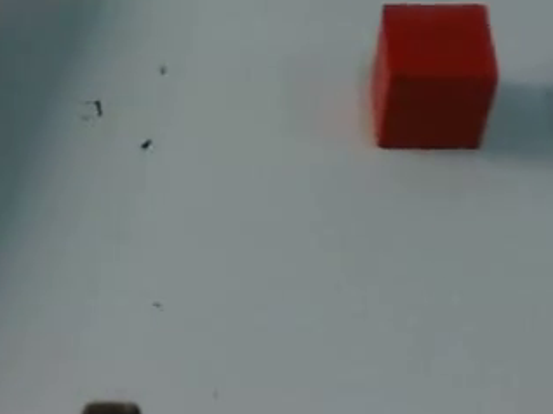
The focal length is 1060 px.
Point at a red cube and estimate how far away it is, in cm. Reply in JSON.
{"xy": [433, 82], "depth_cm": 48.0}
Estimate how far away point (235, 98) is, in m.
0.54
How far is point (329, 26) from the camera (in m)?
0.58
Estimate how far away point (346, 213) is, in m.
0.49
